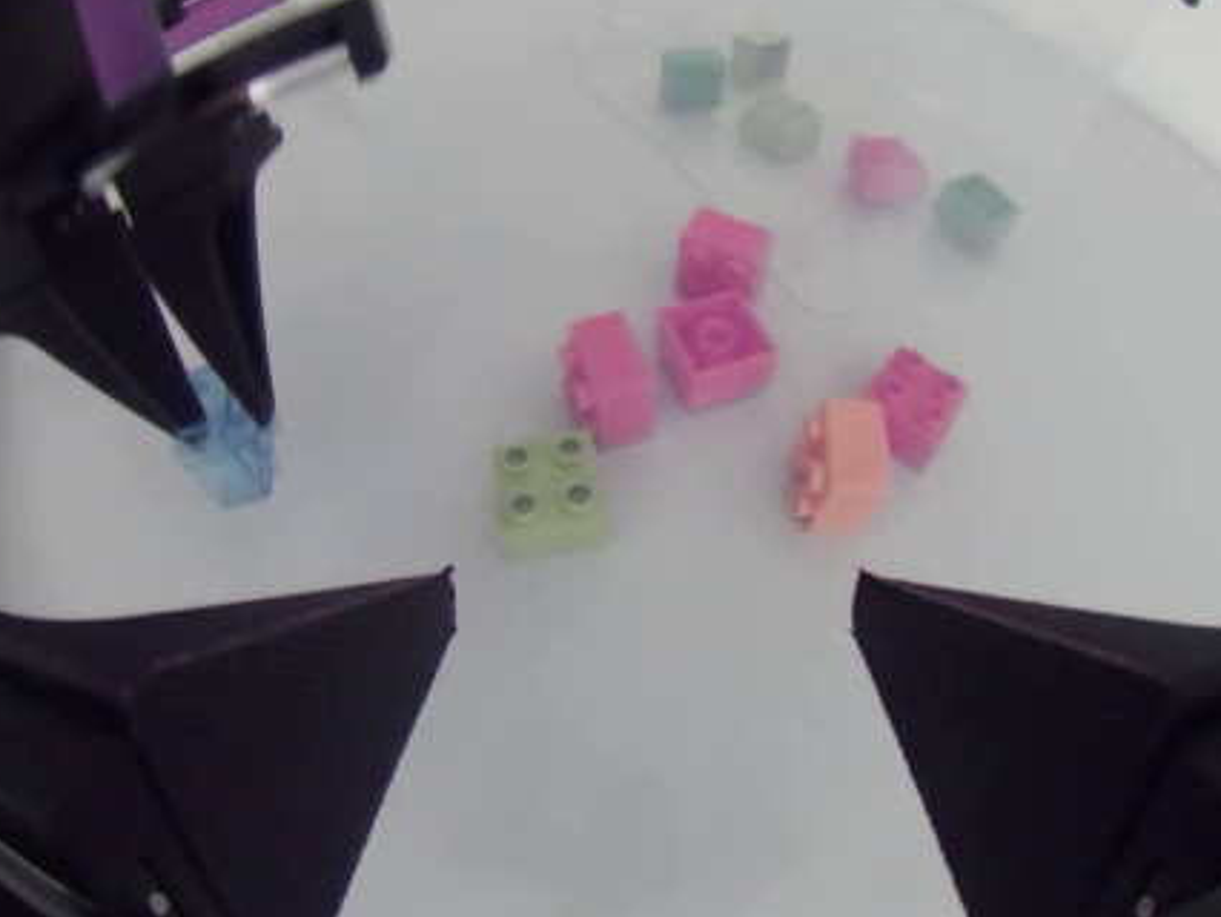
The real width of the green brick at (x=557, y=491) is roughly three centimetres.
